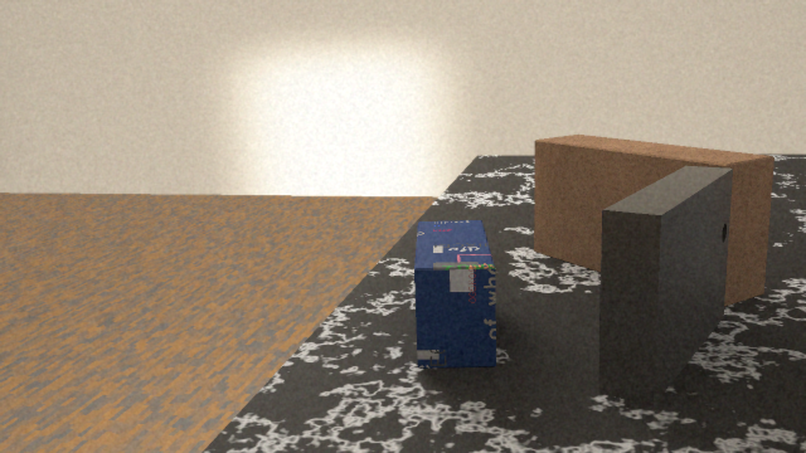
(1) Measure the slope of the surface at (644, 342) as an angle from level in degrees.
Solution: ~90°
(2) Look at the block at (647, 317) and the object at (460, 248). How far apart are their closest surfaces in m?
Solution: ~0.04 m
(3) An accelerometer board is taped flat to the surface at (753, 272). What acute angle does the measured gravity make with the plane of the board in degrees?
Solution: ~0°
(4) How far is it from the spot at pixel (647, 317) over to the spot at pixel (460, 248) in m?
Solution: ~0.09 m
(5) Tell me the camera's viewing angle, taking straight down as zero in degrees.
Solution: ~76°
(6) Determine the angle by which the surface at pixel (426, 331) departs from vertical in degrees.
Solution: ~0°
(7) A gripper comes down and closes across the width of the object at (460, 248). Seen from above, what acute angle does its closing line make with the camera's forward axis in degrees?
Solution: ~88°
